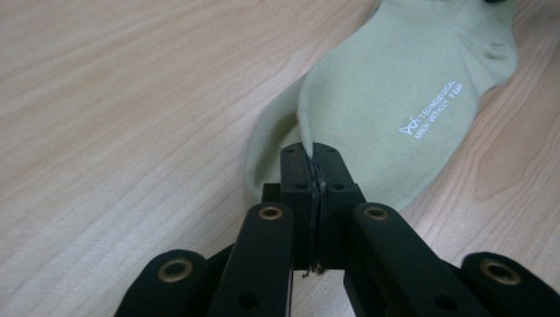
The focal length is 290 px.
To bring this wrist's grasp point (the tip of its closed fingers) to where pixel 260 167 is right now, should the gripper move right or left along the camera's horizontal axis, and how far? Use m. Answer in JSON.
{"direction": "left", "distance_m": 0.019}

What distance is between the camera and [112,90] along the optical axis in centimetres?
15.6

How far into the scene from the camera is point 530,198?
0.493ft

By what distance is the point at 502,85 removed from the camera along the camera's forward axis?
18.3cm

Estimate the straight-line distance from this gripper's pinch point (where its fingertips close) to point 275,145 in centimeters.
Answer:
3.1

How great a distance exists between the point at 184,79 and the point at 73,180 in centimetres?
7.6

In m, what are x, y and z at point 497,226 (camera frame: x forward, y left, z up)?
(0.143, -0.109, -0.034)

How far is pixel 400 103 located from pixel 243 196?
9.0cm

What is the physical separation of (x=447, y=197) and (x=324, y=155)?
8.6 cm

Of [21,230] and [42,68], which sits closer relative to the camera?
[21,230]

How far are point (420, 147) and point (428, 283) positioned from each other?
9.1 cm

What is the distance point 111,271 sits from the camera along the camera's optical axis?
0.120m

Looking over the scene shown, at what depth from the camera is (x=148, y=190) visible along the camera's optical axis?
13.6cm

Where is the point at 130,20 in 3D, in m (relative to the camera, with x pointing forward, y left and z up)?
(0.178, 0.094, 0.087)

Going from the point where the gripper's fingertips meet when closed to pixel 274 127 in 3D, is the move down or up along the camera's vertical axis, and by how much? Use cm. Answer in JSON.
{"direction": "up", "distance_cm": 2.3}

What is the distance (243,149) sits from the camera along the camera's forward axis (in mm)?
147

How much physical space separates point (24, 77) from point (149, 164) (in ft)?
0.295

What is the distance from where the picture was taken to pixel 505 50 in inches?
7.22

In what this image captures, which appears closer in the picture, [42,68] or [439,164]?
[439,164]

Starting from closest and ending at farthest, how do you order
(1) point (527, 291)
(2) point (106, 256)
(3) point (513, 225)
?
1. (1) point (527, 291)
2. (2) point (106, 256)
3. (3) point (513, 225)

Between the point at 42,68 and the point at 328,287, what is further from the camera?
the point at 42,68

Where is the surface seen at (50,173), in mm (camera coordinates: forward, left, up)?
(135, 109, -7)

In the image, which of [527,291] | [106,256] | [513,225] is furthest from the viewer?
[513,225]

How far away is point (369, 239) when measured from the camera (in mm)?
65

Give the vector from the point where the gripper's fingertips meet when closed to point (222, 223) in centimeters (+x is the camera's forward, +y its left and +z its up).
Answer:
(1.9, 3.6, -2.3)

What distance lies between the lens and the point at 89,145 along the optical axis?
142 mm

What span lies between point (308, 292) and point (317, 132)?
0.231ft
